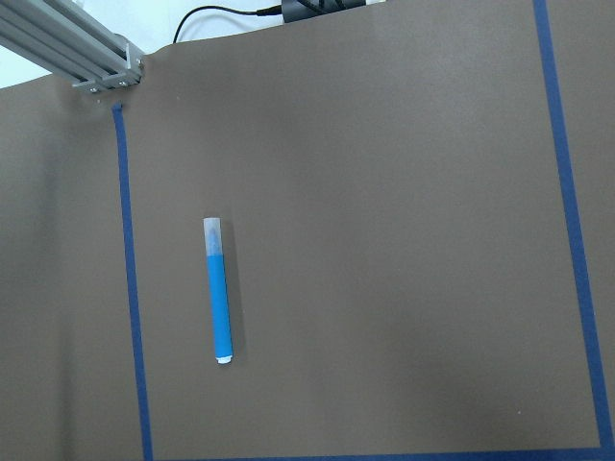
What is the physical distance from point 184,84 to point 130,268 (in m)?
0.189

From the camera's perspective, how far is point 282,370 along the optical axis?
400 mm

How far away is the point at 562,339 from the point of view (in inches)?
13.97

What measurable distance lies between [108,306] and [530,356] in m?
0.388

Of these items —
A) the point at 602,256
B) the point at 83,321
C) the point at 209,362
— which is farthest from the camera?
the point at 83,321

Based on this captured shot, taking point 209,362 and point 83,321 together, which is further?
point 83,321

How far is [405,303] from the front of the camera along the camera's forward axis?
1.253 feet

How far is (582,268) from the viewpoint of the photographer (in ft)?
1.165

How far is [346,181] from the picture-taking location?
400mm

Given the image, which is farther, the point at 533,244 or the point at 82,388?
the point at 82,388

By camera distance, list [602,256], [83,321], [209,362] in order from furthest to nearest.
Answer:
[83,321], [209,362], [602,256]

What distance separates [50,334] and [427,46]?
461 millimetres

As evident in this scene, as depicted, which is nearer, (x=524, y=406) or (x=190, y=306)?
(x=524, y=406)

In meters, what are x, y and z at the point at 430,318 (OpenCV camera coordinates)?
(0.104, 0.076, 0.377)

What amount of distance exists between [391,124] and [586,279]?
204 mm

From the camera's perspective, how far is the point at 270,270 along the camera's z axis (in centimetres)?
40.9

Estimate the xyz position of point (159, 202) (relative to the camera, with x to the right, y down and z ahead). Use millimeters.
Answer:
(-146, -26, 436)

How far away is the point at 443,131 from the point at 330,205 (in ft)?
0.386

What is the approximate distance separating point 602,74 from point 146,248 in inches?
17.02

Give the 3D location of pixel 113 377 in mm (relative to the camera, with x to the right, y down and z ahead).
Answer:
(-190, 146, 433)

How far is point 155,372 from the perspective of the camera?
0.424 metres

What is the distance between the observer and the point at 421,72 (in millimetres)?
393

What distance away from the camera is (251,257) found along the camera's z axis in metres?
0.413
